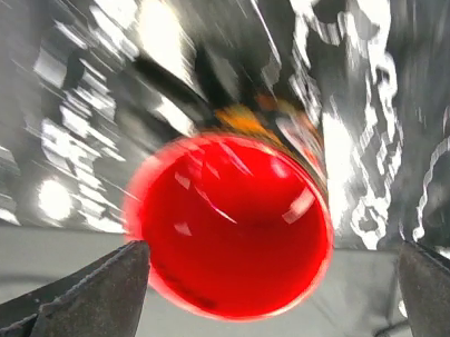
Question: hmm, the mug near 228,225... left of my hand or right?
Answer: left

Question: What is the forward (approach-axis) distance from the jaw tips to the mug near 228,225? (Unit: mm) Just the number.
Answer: 99

